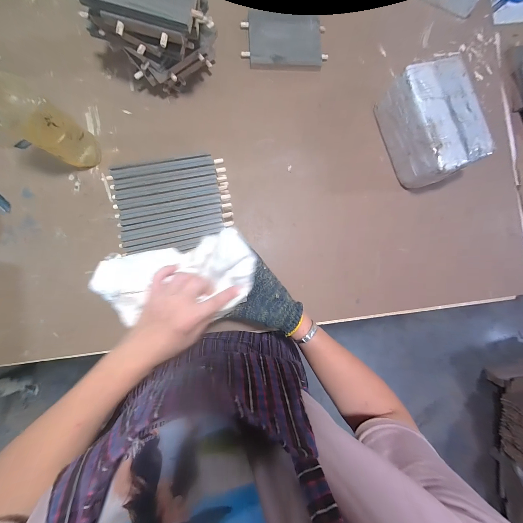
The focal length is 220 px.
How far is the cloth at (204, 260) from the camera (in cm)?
31.7
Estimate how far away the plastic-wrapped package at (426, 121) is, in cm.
45.1
